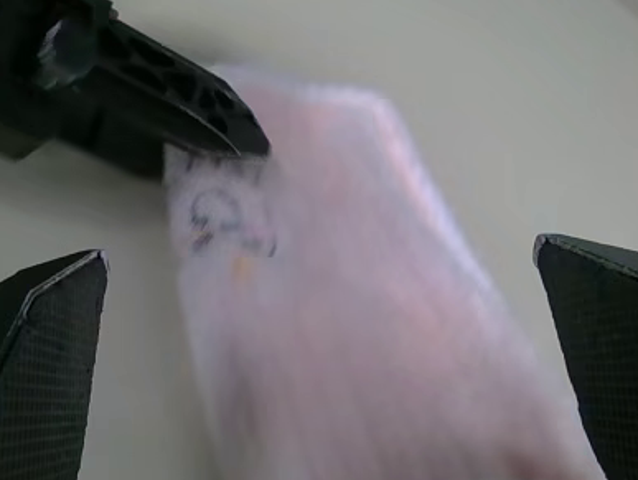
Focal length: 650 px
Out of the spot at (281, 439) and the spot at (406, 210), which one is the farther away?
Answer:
the spot at (406, 210)
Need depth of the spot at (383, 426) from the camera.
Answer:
~18.1 cm
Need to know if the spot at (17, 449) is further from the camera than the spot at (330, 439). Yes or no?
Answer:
no
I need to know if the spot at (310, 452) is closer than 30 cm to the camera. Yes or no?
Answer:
yes
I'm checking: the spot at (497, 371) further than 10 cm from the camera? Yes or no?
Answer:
yes
